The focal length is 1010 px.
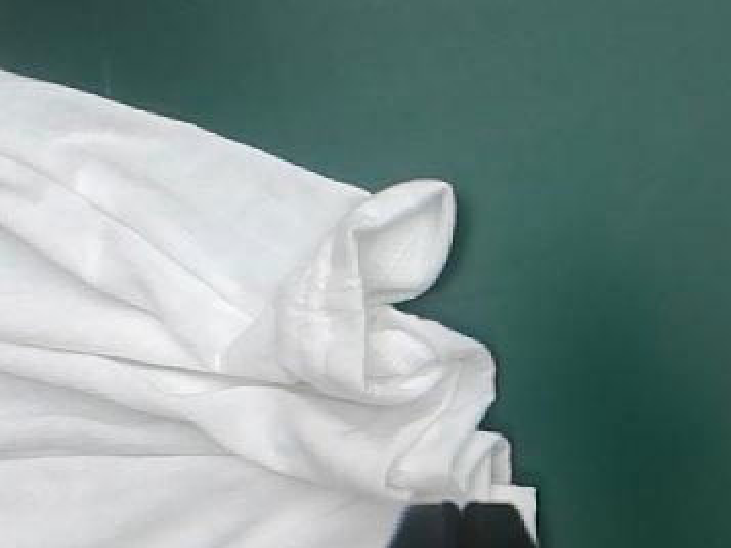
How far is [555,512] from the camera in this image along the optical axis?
0.935 ft

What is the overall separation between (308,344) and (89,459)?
0.272 ft

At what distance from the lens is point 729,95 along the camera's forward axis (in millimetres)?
278

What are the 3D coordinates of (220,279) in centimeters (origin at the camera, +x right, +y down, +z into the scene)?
(-4.3, 0.2, 30.6)

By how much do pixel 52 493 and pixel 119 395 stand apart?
3.8cm

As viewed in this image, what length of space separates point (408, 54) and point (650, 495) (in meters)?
0.145

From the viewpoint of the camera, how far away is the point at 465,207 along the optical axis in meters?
0.294

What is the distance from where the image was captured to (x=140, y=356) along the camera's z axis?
31.0 cm

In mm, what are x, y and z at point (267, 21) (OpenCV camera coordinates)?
(-29, -75, 308)

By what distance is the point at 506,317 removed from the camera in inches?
11.42

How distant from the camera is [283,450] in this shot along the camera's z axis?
0.297 m

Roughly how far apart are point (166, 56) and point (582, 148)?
0.421ft

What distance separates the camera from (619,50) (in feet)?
0.935

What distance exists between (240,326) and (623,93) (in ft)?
0.426

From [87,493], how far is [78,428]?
0.020m

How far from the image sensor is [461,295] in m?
0.293

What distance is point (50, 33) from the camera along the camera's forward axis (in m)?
0.322

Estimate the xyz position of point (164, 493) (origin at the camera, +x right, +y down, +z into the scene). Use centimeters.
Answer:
(-6.0, 6.6, 30.7)
